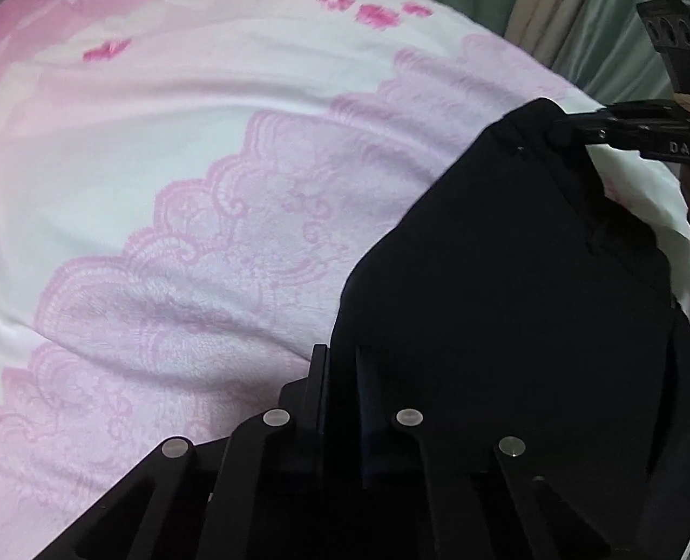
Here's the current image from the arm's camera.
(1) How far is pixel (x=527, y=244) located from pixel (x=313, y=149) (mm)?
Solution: 128 millimeters
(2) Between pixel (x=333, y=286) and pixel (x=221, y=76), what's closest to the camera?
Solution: Pixel (x=333, y=286)
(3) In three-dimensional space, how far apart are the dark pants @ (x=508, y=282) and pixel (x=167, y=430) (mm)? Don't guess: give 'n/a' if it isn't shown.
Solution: 172 millimeters
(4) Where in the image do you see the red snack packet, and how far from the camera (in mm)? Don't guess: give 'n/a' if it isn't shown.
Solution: n/a
